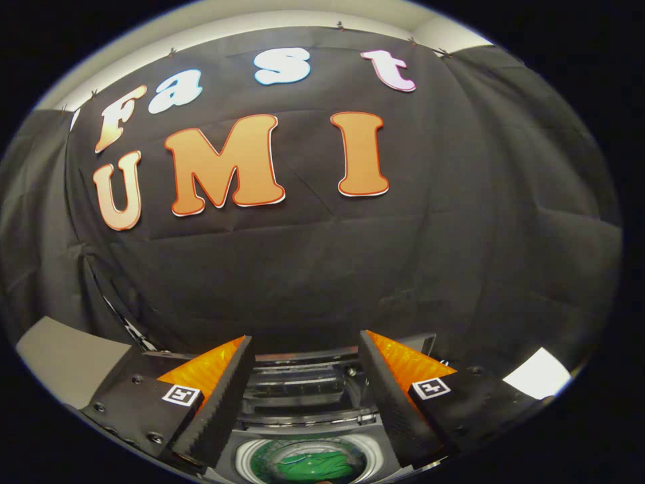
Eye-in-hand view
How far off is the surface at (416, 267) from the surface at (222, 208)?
Roughly 28.3 inches in a straight line.
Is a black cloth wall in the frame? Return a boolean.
True
